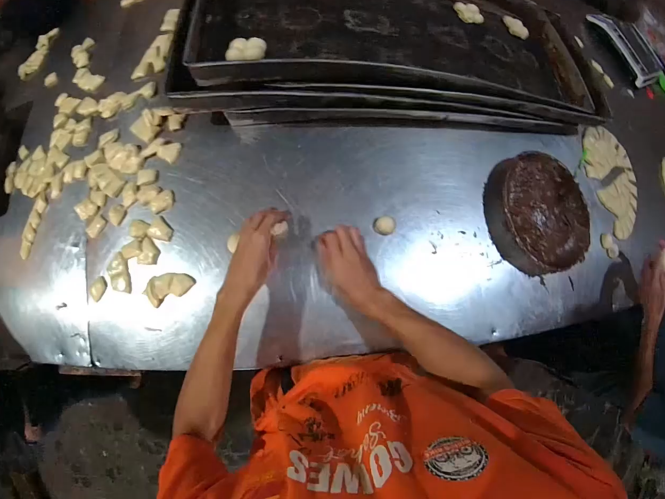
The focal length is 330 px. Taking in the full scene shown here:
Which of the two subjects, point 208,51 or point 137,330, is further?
point 137,330

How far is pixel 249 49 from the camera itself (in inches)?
18.05

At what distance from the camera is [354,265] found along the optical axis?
507 millimetres

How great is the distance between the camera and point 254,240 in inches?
18.56

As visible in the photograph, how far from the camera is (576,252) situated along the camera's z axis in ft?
1.796

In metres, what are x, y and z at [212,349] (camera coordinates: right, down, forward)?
(-0.158, 0.133, 0.401)

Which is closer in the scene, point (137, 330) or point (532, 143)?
point (137, 330)

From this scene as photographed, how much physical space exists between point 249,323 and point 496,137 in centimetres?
63.9

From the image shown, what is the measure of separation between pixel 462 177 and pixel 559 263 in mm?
264

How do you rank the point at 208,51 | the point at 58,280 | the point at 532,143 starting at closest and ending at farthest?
the point at 208,51 → the point at 58,280 → the point at 532,143

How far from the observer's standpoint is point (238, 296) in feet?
1.419

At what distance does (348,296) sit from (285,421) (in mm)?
232

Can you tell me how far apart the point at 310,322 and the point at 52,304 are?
1.895 feet

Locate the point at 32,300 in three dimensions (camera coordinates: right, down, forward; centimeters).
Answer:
(-68.2, 10.4, 50.8)

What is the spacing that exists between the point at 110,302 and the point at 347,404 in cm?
49.7

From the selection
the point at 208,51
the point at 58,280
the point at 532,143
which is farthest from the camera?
the point at 532,143

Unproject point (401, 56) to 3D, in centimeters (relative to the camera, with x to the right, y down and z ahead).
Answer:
(13.6, -35.5, 51.8)

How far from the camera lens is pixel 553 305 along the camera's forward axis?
0.584m

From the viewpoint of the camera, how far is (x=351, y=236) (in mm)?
531

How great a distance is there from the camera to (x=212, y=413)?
0.371m

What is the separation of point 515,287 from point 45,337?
1.016 m

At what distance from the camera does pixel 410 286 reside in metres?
0.575
